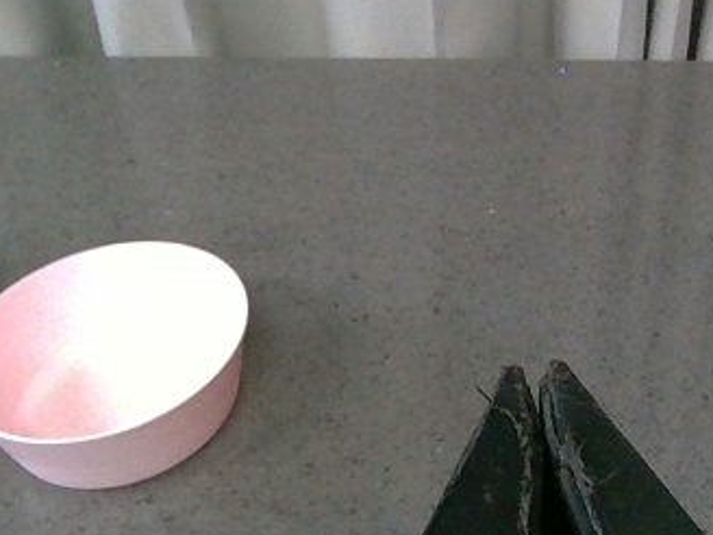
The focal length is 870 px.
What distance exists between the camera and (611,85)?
2.044 feet

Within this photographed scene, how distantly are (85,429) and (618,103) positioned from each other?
1.348 ft

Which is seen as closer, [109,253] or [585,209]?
[109,253]

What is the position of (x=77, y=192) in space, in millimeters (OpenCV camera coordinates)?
(-170, -47, 553)

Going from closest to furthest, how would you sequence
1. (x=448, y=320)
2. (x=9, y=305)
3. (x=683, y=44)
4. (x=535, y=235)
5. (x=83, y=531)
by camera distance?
(x=83, y=531)
(x=9, y=305)
(x=448, y=320)
(x=535, y=235)
(x=683, y=44)

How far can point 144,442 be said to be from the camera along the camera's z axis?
34.7 centimetres

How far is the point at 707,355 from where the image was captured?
1.300 ft

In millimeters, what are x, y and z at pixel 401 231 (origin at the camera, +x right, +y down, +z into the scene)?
(26, -21, 493)

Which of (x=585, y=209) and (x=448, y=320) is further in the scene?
(x=585, y=209)

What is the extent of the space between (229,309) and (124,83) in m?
0.334

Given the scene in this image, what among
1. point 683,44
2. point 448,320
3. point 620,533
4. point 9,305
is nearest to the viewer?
point 620,533

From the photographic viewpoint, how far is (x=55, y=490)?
1.223 ft

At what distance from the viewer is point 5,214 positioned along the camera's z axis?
0.539m

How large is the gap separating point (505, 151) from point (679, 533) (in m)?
0.500

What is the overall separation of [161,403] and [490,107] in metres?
0.325

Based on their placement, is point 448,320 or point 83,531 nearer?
point 83,531

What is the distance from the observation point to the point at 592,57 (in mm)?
654

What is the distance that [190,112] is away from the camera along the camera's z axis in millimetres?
627

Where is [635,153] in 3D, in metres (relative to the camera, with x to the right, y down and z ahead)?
(0.181, -0.074, 0.543)

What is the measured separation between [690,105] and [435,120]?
0.184m

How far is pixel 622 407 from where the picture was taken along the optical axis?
1.233 feet

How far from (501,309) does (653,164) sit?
17.5 centimetres

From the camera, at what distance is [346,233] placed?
0.495 metres
